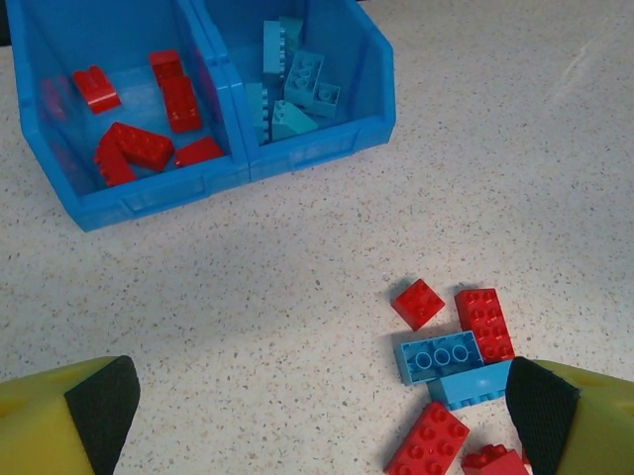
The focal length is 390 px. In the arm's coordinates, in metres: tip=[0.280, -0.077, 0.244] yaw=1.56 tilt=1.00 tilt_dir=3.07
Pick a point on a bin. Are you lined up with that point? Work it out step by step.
Bin: pixel (169, 193)
Going straight down, the gripper lands at: (293, 431)
Gap right in the image ≈ -0.118 m
Gap up in the image ≈ 0.184 m
Image right, in the arm's axes = (cos(yaw), sin(yaw)) = (cos(1.56), sin(1.56)) = (0.011, 1.000)
Image up, in the arm's axes = (-sin(yaw), cos(yaw)) = (-1.000, 0.011)
Move = gap right × image right + gap up × image up = -0.118 × (0.011, 1.000) + 0.184 × (-1.000, 0.011) = (-0.185, -0.116) m
New position = tip + move = (0.280, -0.077) + (-0.185, -0.116) = (0.095, -0.193) m
Distance to move = √((-0.185)² + (-0.116)²) = 0.218 m
Lined up (within 0.02 m)? 0.218 ≥ 0.02, so no
